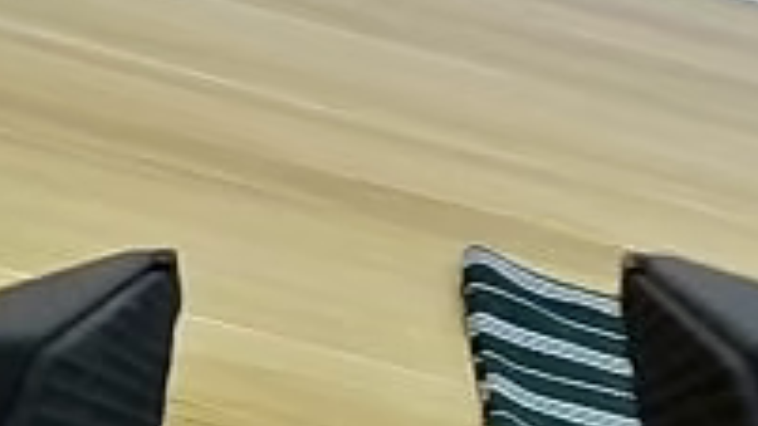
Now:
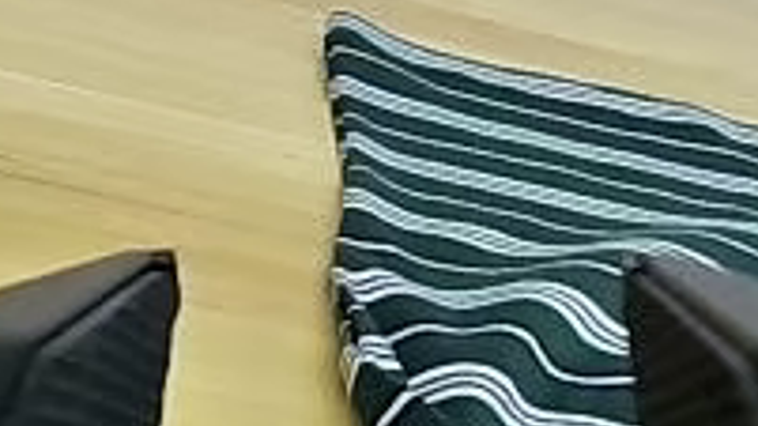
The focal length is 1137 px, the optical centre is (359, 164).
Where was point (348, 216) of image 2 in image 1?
out of view
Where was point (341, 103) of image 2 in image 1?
[480, 341]
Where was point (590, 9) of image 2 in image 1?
[709, 230]
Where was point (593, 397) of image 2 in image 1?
out of view
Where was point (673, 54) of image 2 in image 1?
out of view
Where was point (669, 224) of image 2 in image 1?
out of view
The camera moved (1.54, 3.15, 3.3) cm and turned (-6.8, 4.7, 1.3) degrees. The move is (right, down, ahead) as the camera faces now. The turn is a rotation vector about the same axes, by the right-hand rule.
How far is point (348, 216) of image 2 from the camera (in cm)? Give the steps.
Same point in image 1: out of view, so can't triangulate
Depth: about 28.8 cm
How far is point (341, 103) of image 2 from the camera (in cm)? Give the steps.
Same point in image 1: (480, 341)
Lens distortion: small
Corrected for the turn = (480, 341) rotated by (6.8, -4.7, -1.3) degrees = (388, 202)
Shift in y = 202 - 103 = 99 px
Pixels from centre = 202 - 164 = 38 px
Depth = (focal length * move down - pixels from centre * move ahead) / shift = (1137 * 3.15 - 38 * 3.3) / 99 = (3581.55 - 125.4) / 99 = 3456.15 / 99 = 34.9 cm
